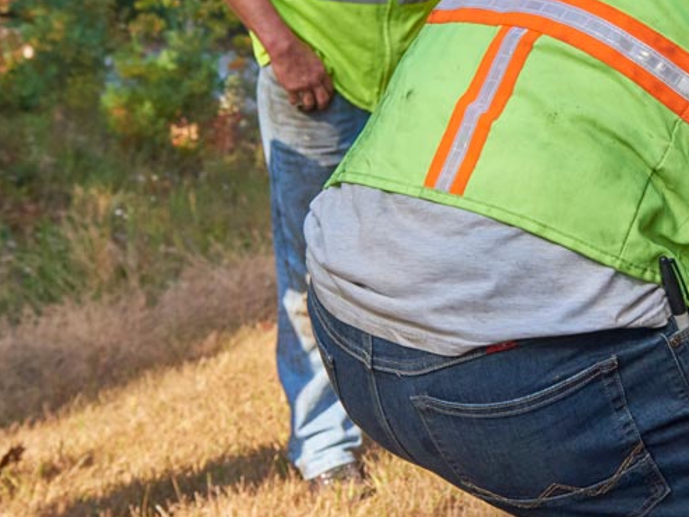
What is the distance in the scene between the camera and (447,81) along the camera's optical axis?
2109 mm

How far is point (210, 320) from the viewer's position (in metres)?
7.98

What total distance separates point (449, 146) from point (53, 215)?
8.98 metres

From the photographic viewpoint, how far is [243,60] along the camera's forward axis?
13.1 m

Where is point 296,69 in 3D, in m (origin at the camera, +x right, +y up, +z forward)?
(-0.12, 0.49, 4.44)

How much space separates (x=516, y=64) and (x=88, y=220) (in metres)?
8.26

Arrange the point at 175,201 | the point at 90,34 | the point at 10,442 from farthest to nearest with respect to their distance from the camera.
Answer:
the point at 90,34 → the point at 175,201 → the point at 10,442

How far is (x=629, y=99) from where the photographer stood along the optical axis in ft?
6.48

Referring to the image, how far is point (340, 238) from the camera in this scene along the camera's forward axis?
2.22 m

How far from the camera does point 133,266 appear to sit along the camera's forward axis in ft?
30.3

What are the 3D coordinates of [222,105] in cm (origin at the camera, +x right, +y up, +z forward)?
(-88, 115, 1294)

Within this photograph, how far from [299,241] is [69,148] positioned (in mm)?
7638

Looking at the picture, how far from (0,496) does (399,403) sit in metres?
3.07

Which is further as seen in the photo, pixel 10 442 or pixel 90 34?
pixel 90 34

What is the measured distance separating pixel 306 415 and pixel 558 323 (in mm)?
2798

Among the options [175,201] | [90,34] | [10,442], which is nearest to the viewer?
[10,442]

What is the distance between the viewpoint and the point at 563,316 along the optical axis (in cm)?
199

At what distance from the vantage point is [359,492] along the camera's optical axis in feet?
14.7

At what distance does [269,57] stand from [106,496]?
1.34 meters

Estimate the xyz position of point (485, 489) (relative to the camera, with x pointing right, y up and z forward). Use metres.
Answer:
(0.18, -0.30, 2.19)

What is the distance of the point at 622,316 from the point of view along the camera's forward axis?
198 centimetres
